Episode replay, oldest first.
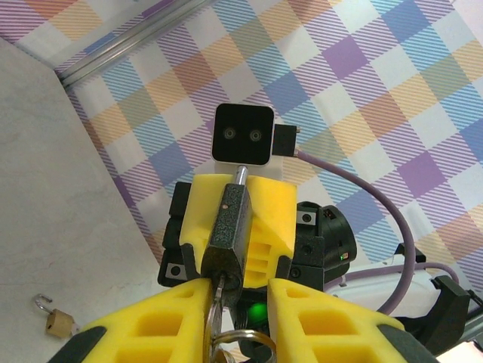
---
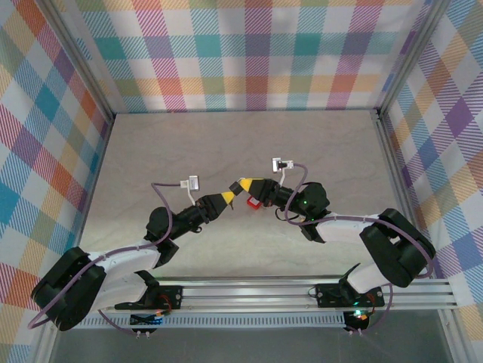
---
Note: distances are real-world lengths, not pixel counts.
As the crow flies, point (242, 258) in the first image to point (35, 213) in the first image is 40.8 centimetres.
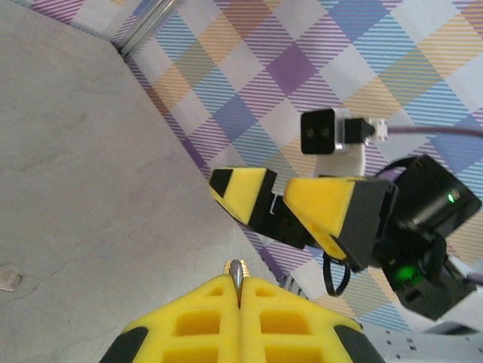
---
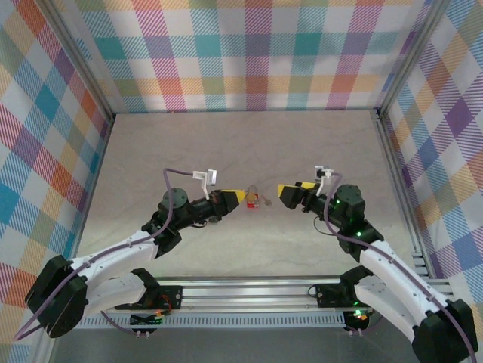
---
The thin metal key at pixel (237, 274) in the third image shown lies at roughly 8.9 centimetres from the camera.
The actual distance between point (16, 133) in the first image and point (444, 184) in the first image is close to 89.6 centimetres.
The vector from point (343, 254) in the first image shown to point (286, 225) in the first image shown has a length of 15.8 centimetres.
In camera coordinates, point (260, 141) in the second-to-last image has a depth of 73.1 centimetres.
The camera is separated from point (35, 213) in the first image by 39.5 centimetres.
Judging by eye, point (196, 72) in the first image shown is 78.7 centimetres from the camera.
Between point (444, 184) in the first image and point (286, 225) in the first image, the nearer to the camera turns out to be point (286, 225) in the first image.
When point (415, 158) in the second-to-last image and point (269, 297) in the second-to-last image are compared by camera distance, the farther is point (415, 158) in the second-to-last image.
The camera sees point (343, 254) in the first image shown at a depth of 25.9 centimetres.
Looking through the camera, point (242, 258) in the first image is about 9.3 centimetres away.
